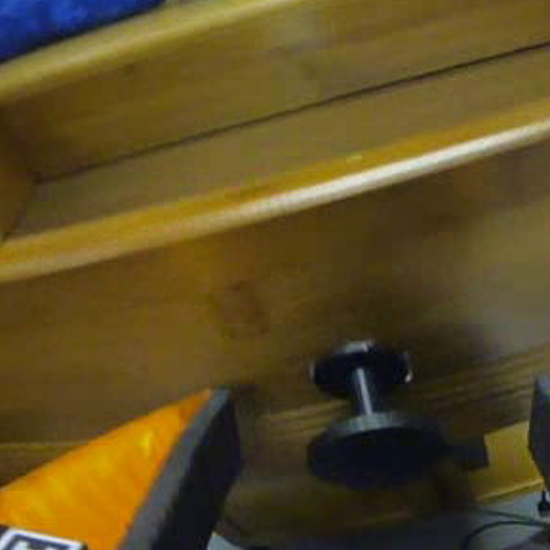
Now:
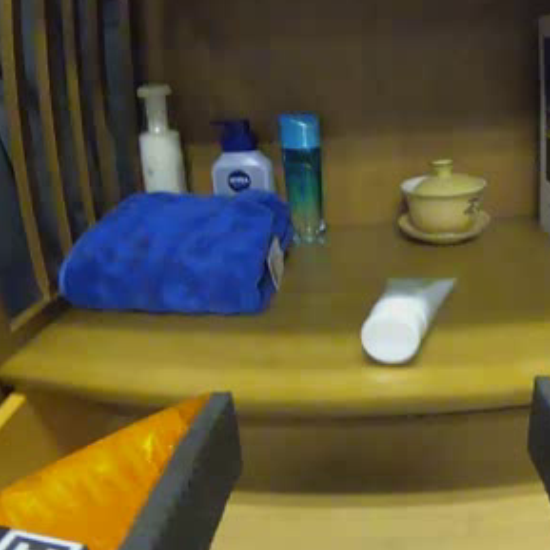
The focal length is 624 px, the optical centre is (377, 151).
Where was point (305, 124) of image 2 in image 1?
out of view
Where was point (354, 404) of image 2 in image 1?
[238, 22]
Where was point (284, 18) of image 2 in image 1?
out of view
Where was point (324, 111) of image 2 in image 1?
out of view
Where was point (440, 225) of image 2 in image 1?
out of view
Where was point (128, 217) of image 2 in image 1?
out of view
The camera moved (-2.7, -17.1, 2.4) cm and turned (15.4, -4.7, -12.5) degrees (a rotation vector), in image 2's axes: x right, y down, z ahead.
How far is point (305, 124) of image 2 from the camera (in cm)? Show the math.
Match in image 1: out of view, so can't triangulate
Depth by eye ≈ 61.1 cm
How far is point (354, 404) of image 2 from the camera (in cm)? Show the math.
Match in image 1: (238, 22)
Lens distortion: too large to triangulate
Depth by eye ≈ 33.5 cm
